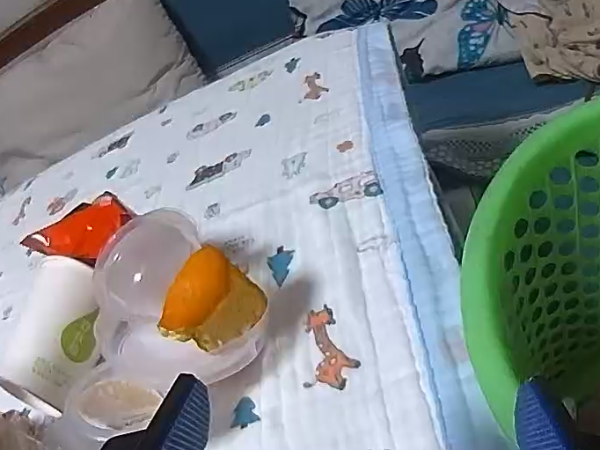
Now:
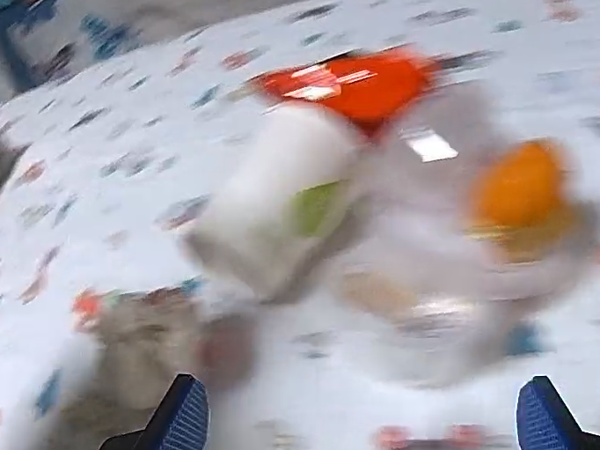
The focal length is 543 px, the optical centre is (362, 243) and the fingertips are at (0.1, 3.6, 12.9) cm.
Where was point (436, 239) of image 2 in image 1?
[160, 343]
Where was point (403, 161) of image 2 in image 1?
[119, 288]
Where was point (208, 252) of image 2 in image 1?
[14, 387]
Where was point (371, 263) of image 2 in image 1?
[115, 374]
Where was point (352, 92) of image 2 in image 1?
[84, 238]
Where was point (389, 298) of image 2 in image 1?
[127, 400]
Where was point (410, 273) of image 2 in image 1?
[140, 376]
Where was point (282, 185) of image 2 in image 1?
[48, 325]
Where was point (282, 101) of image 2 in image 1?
[45, 255]
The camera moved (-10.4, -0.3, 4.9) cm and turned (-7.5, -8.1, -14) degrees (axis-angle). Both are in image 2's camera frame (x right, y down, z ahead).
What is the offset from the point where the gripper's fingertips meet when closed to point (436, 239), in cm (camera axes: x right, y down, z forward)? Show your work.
Match in image 1: (160, 343)
Lens distortion: too large to triangulate
Estimated depth: about 22.5 cm
Right of the camera = (x - centre x) * depth / focal length = (436 - 362) * 22.5 / 543 = 3.1 cm
Down from the camera = (y - centre y) * depth / focal length = (239 - 243) * 22.5 / 543 = -0.2 cm
From the fingertips = (right, down, depth) - fingertips = (3.1, -0.2, 22.5) - (0.1, 3.6, 12.9) = (3.0, -3.8, 9.6) cm
If I closed now, would that point be between the fingertips? no
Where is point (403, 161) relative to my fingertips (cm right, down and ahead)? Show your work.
Match in image 1: (119, 288)
Lens distortion: too large to triangulate
Estimated depth: about 22.0 cm
Right of the camera = (x - centre x) * depth / focal length = (403 - 362) * 22.0 / 543 = 1.7 cm
Down from the camera = (y - centre y) * depth / focal length = (161 - 243) * 22.0 / 543 = -3.3 cm
From the fingertips = (right, down, depth) - fingertips = (1.7, -3.3, 22.0) - (0.1, 3.6, 12.9) = (1.6, -6.9, 9.1) cm
If I closed now, would that point be between the fingertips? no
